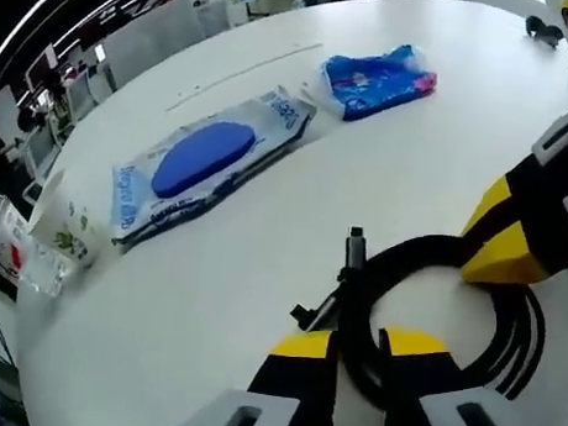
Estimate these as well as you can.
(1) depth of the surface at (269,73) relative to the surface at (246,325), how much more
Solution: 21.4 cm farther.
(2) How far would I have to move to get from the surface at (515,322) to the surface at (298,67) in a straight line?
Solution: About 39.6 cm.
(3) What's the distance from my viewpoint to the surface at (172,114)?
Solution: The surface at (172,114) sits about 36.2 cm away.
(4) Give me the range from the camera to the surface at (455,262).
Solution: Roughly 12.5 cm from the viewpoint.
(5) So how far away from us is the surface at (231,162) in this picture?
Solution: The depth is 22.7 cm.
(6) Which is closer: the surface at (298,67), the surface at (515,322)?
Solution: The nearer one is the surface at (515,322).
(7) What distance is there between the surface at (231,162) and the surface at (269,73)?
Solution: Roughly 20.8 cm in a straight line.
(8) Work out how far the surface at (246,325) is from the surface at (172,114).
Solution: Roughly 34.5 cm in a straight line.
